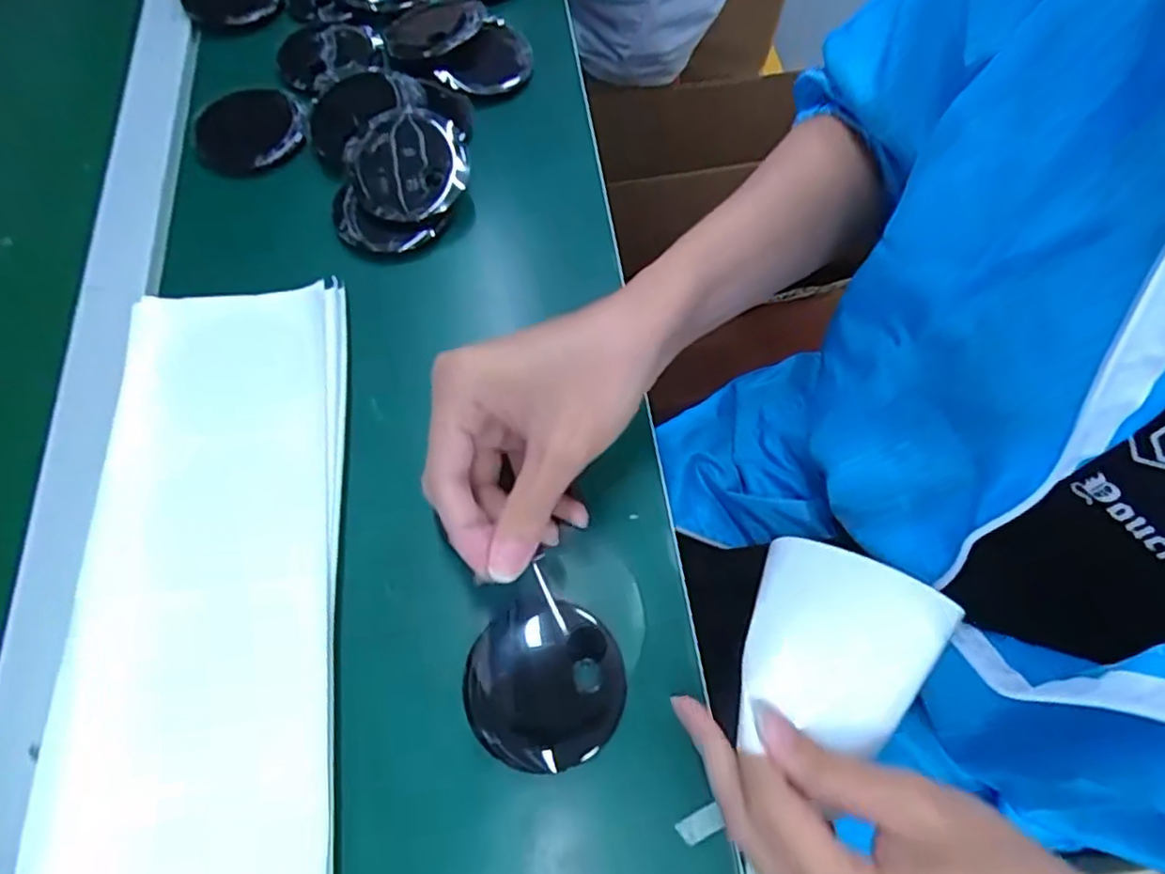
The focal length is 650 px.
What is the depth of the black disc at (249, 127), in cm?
47.7
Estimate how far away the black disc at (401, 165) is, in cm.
43.8
